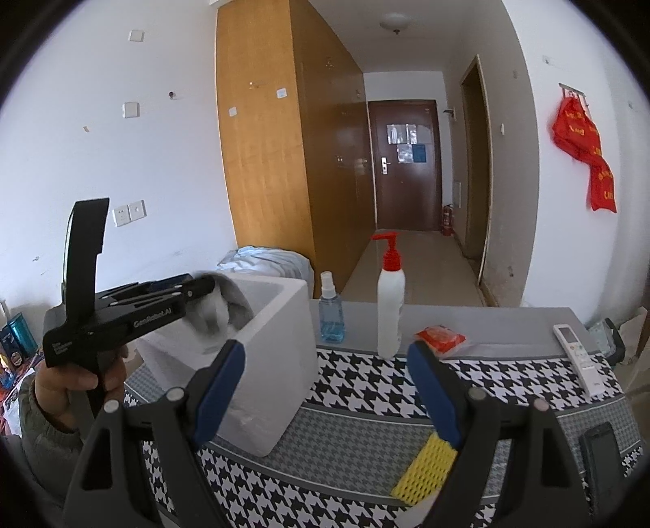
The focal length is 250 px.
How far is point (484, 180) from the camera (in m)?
2.065
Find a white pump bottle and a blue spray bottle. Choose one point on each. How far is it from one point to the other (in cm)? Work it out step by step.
White pump bottle: at (390, 309), depth: about 34.3 cm
Blue spray bottle: at (331, 313), depth: about 41.5 cm
Gap across the image: about 8.3 cm
Depth gap = 41.5 - 34.3 = 7.2 cm
Straight-line distance = sqrt(gap across the image^2 + depth gap^2) = sqrt(8.3^2 + 7.2^2) = 11.0 cm
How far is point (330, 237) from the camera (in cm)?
177.6
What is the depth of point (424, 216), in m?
3.503
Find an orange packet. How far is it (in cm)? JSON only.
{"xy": [441, 339], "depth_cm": 36.8}
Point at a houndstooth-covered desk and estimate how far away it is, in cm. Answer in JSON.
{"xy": [366, 390], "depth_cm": 32.7}
